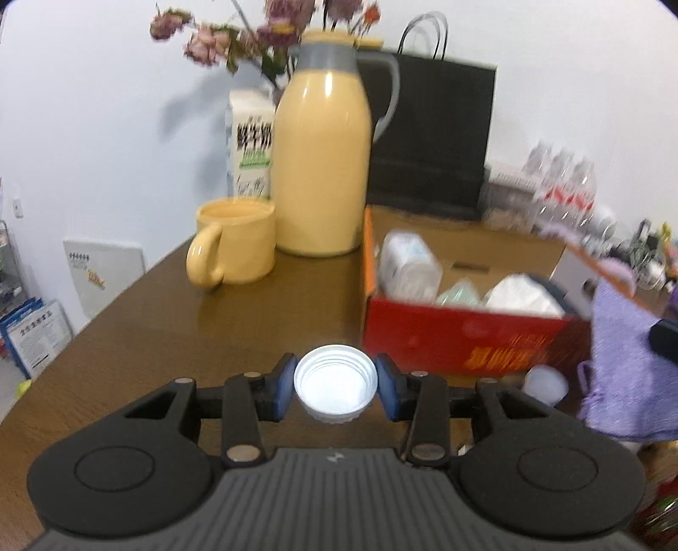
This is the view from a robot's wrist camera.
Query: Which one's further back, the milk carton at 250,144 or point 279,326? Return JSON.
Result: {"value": "milk carton at 250,144"}
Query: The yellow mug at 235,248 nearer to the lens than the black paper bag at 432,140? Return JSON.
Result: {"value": true}
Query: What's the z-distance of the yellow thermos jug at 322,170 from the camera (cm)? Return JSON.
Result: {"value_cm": 38.6}
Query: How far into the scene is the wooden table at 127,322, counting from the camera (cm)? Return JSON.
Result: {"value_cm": 27.2}
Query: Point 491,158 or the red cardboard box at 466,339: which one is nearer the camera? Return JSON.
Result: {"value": "red cardboard box at 466,339"}
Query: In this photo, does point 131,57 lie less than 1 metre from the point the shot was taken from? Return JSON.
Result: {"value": true}
